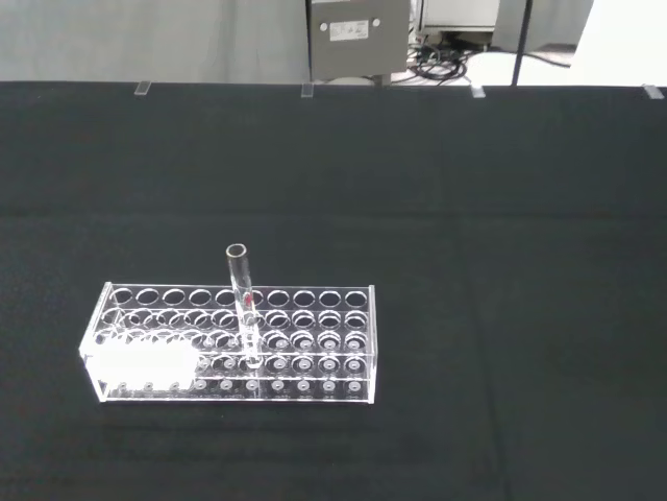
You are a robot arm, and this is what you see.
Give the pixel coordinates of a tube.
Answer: column 244, row 304
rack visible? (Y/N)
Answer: Y
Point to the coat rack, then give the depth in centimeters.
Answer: I can't answer that: there isn't a coat rack in the photo.
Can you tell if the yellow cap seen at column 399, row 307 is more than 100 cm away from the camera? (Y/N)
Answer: I can't tell, because I don't see any yellow cap.
